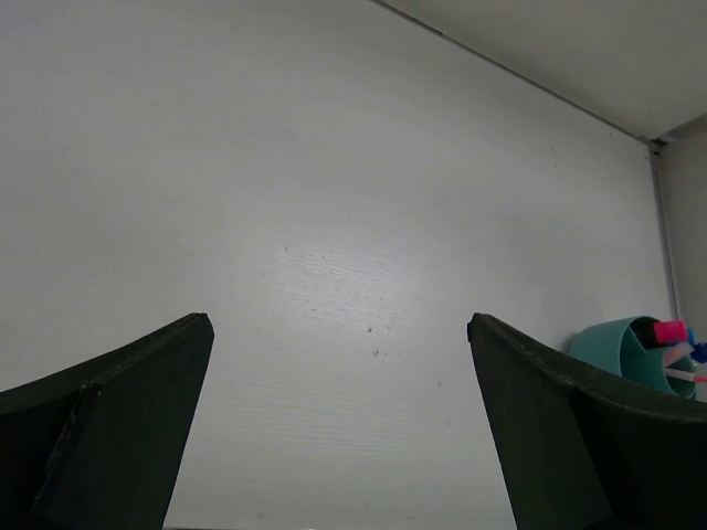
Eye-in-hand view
Estimate the distance between the camera and point (x=525, y=414). Around 102 millimeters
Compute the depth of point (x=417, y=59) in camera coordinates. Around 636 millimeters
how far away is point (x=510, y=168) from the camera in this shot Around 658 millimeters
Does point (x=140, y=97) lie beyond 600 millimeters of the camera? True or false? False
How far does point (x=677, y=66) sit from point (x=687, y=45)? Around 42 millimeters
How far does the camera sit from point (x=644, y=52)? Around 697 millimeters
